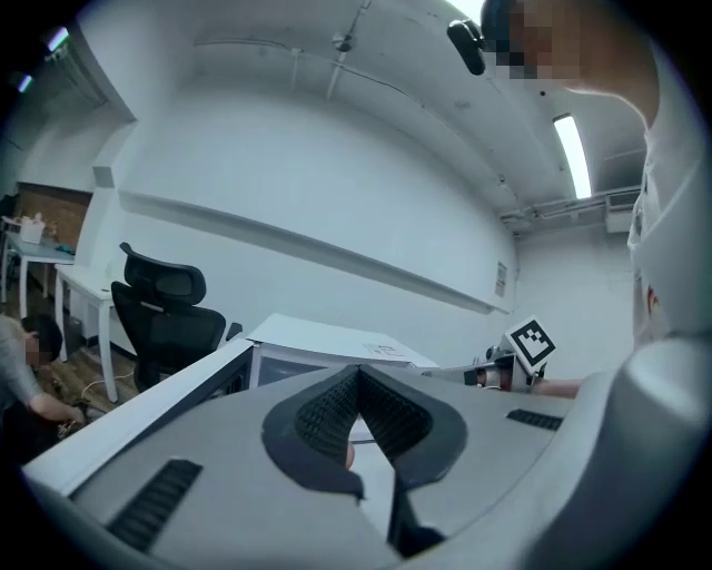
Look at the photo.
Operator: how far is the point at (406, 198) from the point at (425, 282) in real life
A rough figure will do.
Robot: Around 0.91 m.
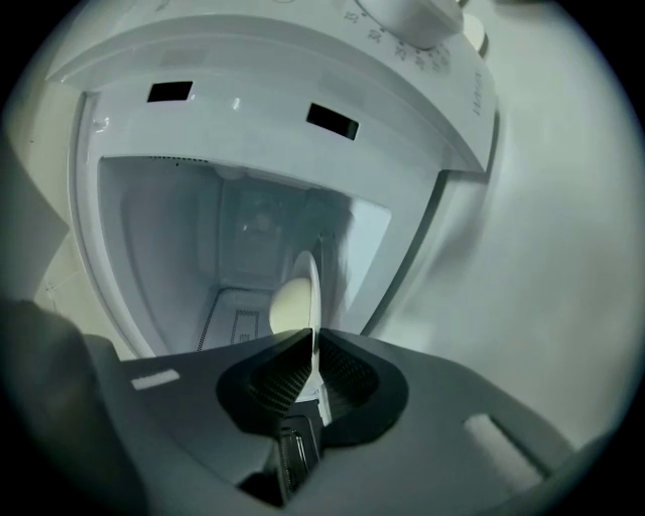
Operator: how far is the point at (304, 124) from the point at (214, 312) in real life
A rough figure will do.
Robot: Around 0.37 m.
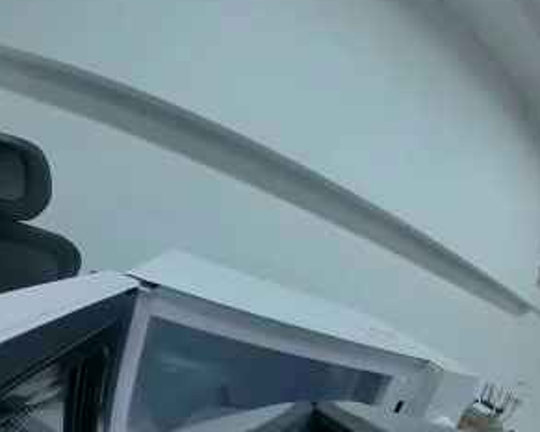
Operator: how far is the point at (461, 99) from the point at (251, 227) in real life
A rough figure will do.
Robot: Around 1.59 m.
